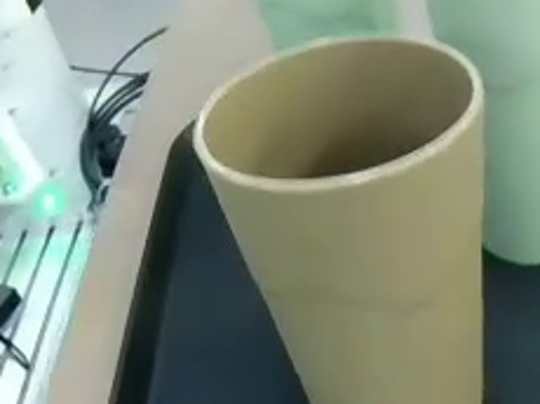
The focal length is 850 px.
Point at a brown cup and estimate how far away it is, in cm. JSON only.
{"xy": [339, 151], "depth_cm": 29.4}
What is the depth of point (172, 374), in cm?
40.0
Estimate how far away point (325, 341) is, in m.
0.27
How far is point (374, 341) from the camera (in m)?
0.27
